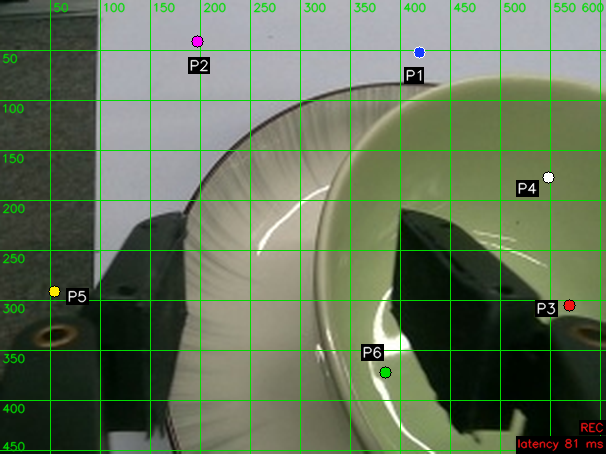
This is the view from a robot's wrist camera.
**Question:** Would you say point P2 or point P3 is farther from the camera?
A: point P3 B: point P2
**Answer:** B

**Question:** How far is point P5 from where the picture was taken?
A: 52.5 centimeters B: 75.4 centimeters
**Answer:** B

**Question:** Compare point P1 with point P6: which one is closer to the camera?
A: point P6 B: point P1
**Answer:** A

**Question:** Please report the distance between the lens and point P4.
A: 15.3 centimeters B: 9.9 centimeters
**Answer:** A

